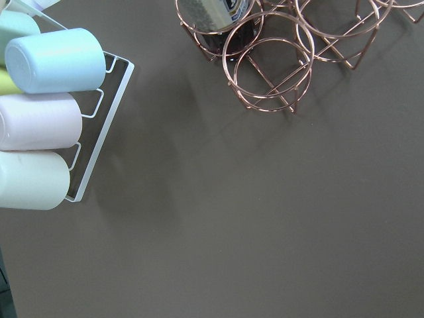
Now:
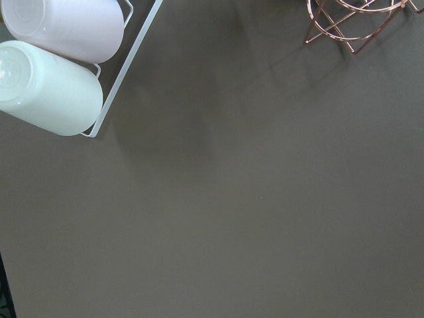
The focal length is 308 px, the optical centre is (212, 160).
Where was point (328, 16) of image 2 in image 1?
[269, 81]
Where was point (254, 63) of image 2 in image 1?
[207, 129]
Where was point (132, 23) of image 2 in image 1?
[104, 103]
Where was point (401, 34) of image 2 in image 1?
[339, 90]
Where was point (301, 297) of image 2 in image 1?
out of view
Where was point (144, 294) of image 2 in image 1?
out of view
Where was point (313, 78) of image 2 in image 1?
[259, 138]
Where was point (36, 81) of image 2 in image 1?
[1, 181]
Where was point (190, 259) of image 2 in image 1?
[161, 308]
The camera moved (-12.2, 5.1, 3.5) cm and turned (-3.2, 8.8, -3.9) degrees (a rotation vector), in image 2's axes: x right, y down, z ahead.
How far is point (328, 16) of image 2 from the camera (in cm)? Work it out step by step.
Same point in image 1: (269, 81)
Lens distortion: small
With the camera's turn undone = (269, 81) rotated by (3.2, -8.8, 3.9) degrees = (227, 66)
Disparity in x = 227 - 328 = -101 px
Pixels from centre = 227 - 212 = 15 px
Depth = (focal length · move right - pixels from centre · move ahead) / disparity = (308 · (-12.2) - 15 · 3.5) / (-101) = (-3757.6 - 52.5) / (-101) = -3810.1 / (-101) = 37.7 cm
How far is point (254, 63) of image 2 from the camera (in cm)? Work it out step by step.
Same point in image 1: (207, 129)
Lens distortion: small
With the camera's turn undone = (207, 129) rotated by (3.2, -8.8, 3.9) degrees = (162, 109)
Disparity in x = 162 - 254 = -92 px
Pixels from centre = 162 - 212 = -50 px
Depth = (focal length · move right - pixels from centre · move ahead) / disparity = (308 · (-12.2) - (-50) · 3.5) / (-92) = (-3757.6 - (-175)) / (-92) = -3582.6 / (-92) = 38.9 cm
